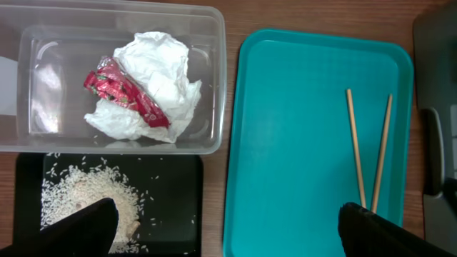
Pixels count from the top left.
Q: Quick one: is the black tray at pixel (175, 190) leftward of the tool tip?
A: yes
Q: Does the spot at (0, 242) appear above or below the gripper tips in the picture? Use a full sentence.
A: In the picture, the spot at (0, 242) is below the gripper tips.
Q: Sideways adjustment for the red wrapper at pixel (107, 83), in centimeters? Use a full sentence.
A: Relative to the jaws, the side-to-side position of the red wrapper at pixel (107, 83) is 18 centimeters to the left.
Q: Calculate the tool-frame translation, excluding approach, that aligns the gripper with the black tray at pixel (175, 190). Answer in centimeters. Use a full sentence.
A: The sideways and vertical offset from the gripper's axis to the black tray at pixel (175, 190) is 9 centimeters to the left and 19 centimeters down.
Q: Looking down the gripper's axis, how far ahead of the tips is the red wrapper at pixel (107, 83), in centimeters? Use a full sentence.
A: Ignoring sideways offset, the red wrapper at pixel (107, 83) is ahead of the fingertips along the gripper's axis by 26 centimeters.
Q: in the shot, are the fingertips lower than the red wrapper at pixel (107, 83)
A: Yes.
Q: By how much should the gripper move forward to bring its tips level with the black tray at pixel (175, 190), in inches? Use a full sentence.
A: The axial distance from the jaws to the black tray at pixel (175, 190) is 9 inches.
